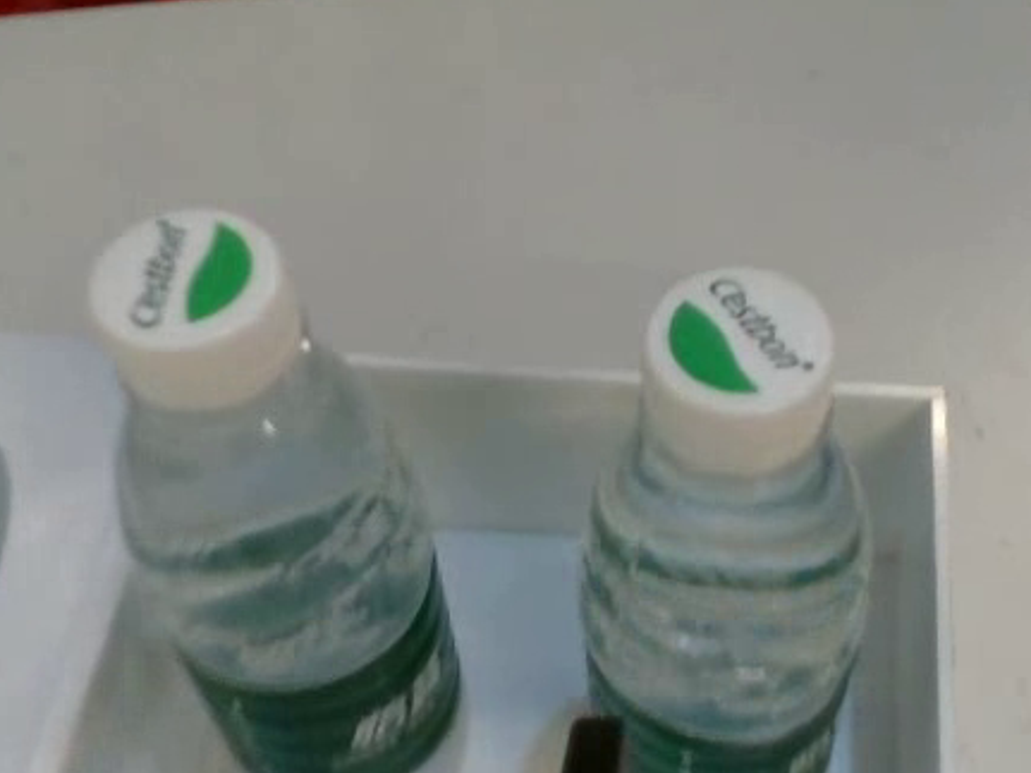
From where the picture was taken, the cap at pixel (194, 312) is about 24 centimetres away.
